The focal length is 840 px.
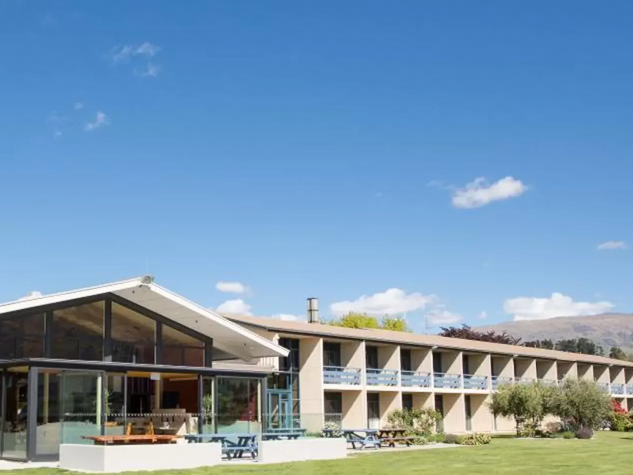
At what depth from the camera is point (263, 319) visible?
131 feet

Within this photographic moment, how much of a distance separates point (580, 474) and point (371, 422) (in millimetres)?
25662

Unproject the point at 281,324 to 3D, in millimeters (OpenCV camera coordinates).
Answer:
(-1723, 4186, 39960)

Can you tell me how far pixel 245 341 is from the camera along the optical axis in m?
28.2

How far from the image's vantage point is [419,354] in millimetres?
50459

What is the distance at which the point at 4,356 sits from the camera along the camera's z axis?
72.1 ft

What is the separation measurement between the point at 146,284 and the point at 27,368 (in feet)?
14.1

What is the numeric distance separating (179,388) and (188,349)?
1.32m

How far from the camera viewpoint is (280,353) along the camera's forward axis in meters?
29.4

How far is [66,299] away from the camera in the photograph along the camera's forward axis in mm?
22987

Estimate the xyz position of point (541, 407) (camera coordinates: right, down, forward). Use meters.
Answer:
(10.95, 8.55, 43.61)

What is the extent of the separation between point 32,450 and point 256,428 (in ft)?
25.5

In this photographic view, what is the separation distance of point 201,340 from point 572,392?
958 inches

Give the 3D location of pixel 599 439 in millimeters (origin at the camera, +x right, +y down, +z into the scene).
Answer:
(12576, 9228, 39953)

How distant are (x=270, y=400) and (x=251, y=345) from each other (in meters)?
8.33

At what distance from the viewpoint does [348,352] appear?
146 feet

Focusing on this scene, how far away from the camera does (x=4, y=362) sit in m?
21.7

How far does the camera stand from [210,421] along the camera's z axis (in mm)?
26546
